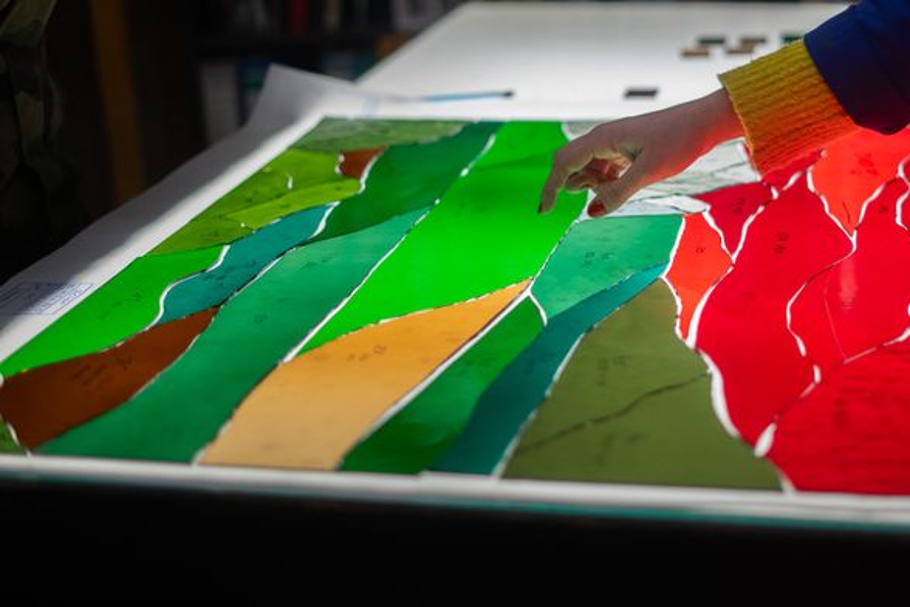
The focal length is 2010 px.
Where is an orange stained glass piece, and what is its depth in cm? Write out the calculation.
Position in the image: (347, 386)
Edge pixels: (205, 463), (526, 281)
Size in the image = √((526 - 205)² + (463 - 281)²) = 369 px
True size ≈ 30.3 cm
Distance from the camera = focal length · true size / size in the image = 2010 · 30.3 / 369 = 165.0 cm
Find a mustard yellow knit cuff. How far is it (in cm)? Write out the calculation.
Position in the image: (785, 107)
Edge pixels: (754, 61), (813, 149)
Size in the image = √((813 - 754)² + (149 - 61)²) = 106 px
True size ≈ 9.8 cm
Distance from the camera = focal length · true size / size in the image = 2010 · 9.8 / 106 = 185.8 cm
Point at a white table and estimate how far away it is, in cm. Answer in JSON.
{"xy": [646, 53], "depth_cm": 276.7}
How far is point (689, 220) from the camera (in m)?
1.991
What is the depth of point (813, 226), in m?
1.958
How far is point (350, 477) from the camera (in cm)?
152.2
